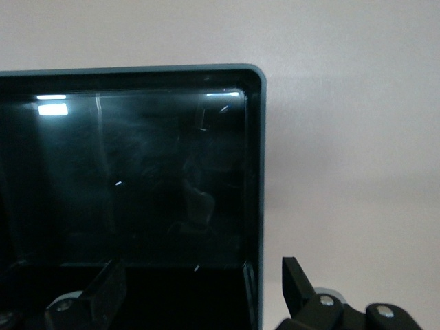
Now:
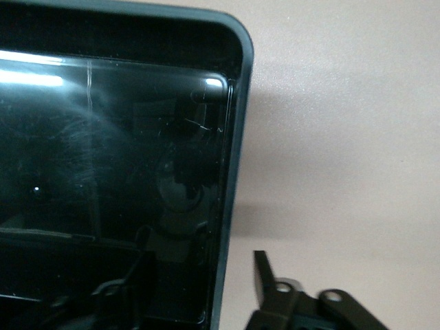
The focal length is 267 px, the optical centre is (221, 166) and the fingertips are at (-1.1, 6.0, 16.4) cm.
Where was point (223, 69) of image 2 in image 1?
[238, 84]
